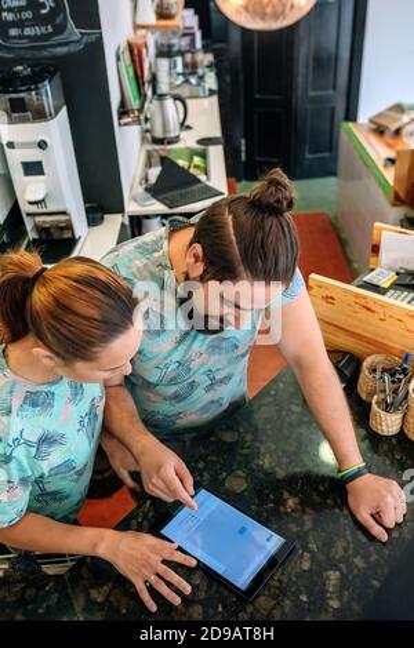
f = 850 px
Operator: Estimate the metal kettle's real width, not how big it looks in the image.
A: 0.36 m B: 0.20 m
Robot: B
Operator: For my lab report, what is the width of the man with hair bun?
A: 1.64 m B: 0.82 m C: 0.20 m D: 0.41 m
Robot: D
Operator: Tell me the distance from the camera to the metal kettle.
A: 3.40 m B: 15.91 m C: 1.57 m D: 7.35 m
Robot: A
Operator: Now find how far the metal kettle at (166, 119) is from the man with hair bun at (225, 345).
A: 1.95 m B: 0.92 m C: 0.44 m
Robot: A
